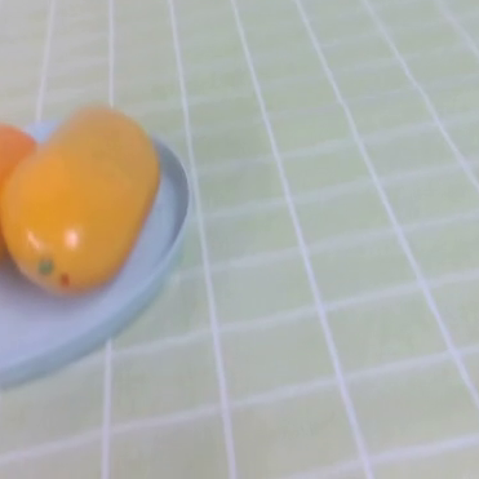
I'd like to know the width of one of the mangoes. In meters, please. Leave out the unit.
0.063
Tell me how far into the scene the blue plate sits, measured from the camera. In meters, please. Leave out the unit.
0.405
